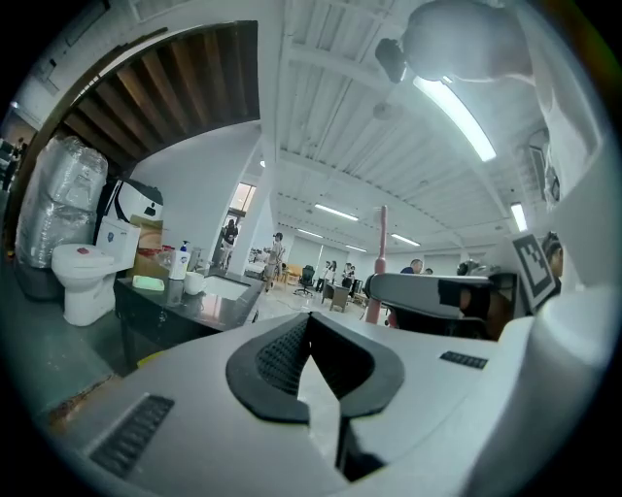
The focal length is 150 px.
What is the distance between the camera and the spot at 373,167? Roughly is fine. The spot at 373,167 sits about 209 centimetres away.
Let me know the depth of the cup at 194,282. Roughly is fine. It's about 48 centimetres away.
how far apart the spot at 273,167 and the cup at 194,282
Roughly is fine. Approximately 247 centimetres.
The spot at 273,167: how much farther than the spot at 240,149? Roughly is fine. The spot at 273,167 is farther by 86 centimetres.
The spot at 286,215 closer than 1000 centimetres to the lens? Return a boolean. True
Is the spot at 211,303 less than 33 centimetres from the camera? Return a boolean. False
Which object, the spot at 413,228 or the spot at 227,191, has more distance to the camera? Probably the spot at 413,228.
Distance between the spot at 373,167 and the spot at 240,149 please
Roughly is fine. Straight line: 198 centimetres.
